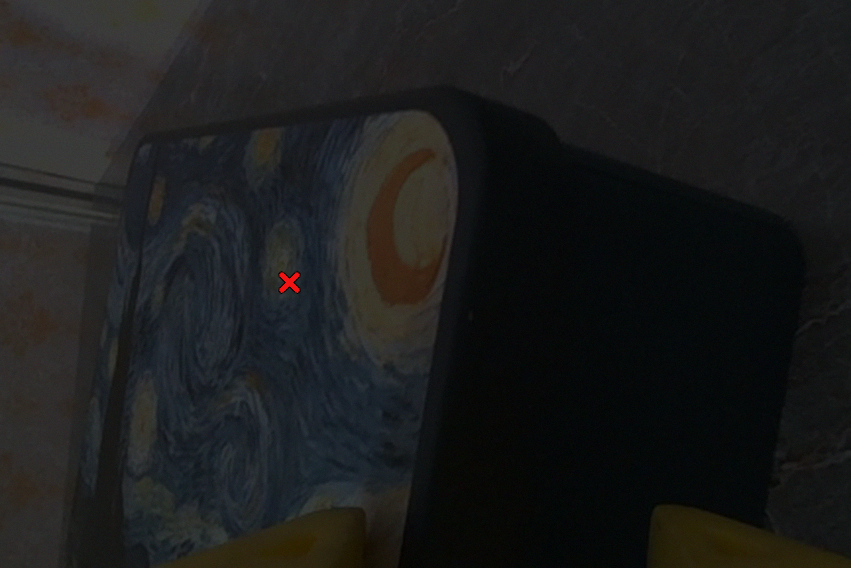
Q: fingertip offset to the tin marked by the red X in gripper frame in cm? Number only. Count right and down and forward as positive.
-3.6, -1.5, +4.0
